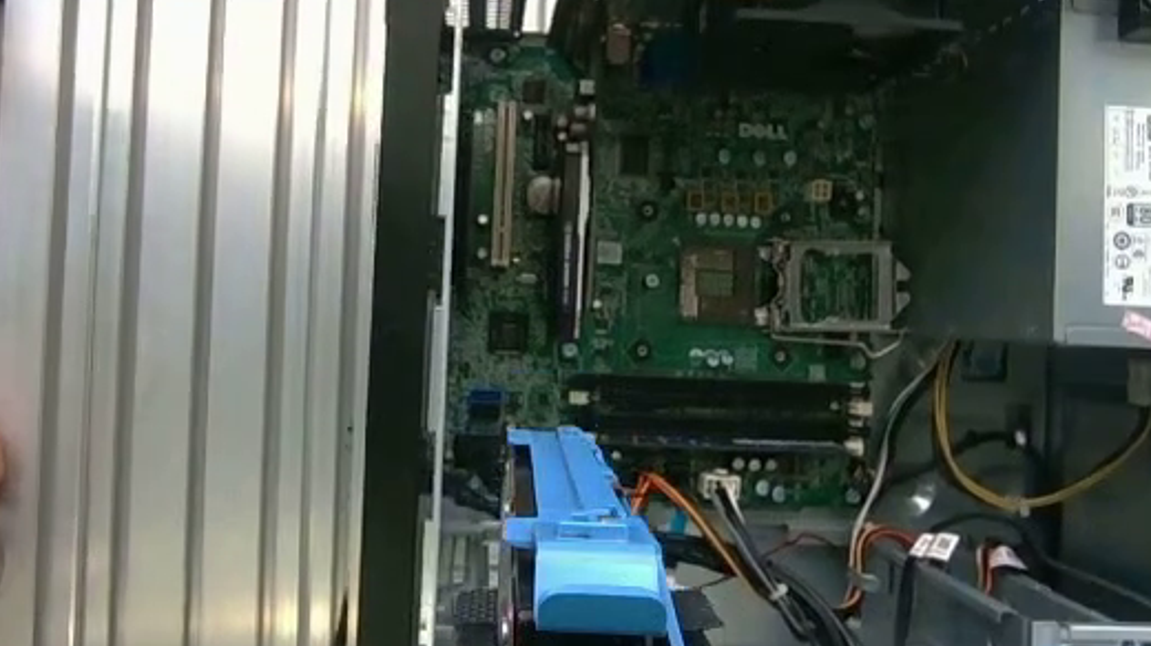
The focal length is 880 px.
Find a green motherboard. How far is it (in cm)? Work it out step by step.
Location: (665, 246)
Endpoints: (640, 468), (683, 92)
Size in the image = sqrt((683 - 640)**2 + (468 - 92)**2) = 378 px
Real size ~ 20.1 cm
Depth = focal length * real size / size in the image = 880 * 20.1 / 378 = 46.8 cm
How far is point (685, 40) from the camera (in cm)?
42.3
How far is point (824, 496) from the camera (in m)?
0.471
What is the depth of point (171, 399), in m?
0.475
